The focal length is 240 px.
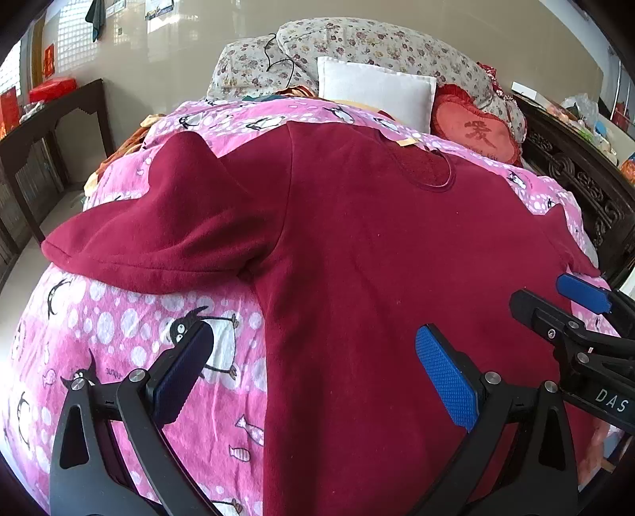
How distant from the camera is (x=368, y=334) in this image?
0.543ft

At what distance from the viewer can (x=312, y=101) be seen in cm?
33.7

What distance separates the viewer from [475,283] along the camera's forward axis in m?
0.191

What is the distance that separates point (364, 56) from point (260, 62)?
0.360m

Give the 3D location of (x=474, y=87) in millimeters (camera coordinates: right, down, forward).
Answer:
(638, -683, 631)

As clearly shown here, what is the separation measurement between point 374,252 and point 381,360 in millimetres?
91

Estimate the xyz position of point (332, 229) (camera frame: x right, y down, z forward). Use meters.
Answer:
(0.016, -0.026, 0.211)

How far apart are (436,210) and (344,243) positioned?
111 millimetres

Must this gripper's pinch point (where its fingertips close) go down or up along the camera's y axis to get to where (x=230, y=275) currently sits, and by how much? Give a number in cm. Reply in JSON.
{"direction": "up", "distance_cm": 2.3}

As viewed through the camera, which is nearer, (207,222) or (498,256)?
(207,222)

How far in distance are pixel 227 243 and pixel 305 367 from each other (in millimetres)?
101

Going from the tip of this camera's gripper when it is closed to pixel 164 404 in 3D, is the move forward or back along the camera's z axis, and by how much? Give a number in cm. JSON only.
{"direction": "back", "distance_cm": 7.2}

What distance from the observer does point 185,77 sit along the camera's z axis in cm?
87.6

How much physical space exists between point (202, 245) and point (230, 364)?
0.084 metres

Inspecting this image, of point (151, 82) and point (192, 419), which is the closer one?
point (192, 419)

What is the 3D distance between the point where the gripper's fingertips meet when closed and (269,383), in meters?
0.051

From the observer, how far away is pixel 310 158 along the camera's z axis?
22.4cm

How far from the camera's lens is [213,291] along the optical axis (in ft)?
0.566

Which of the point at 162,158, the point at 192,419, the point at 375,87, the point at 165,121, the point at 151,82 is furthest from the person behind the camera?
the point at 151,82

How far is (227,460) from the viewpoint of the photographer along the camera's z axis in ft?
0.348

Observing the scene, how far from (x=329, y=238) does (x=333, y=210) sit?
0.093ft

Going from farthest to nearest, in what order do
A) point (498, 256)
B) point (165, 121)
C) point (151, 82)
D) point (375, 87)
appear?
point (151, 82), point (375, 87), point (165, 121), point (498, 256)

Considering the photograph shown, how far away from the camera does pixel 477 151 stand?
0.626 metres

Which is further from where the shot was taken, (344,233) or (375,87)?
(375,87)

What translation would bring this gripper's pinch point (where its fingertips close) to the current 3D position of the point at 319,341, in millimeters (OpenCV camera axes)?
(4, 21, 29)

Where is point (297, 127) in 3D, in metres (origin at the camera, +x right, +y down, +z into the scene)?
(-0.017, -0.141, 0.235)

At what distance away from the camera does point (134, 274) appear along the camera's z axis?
14.3 cm
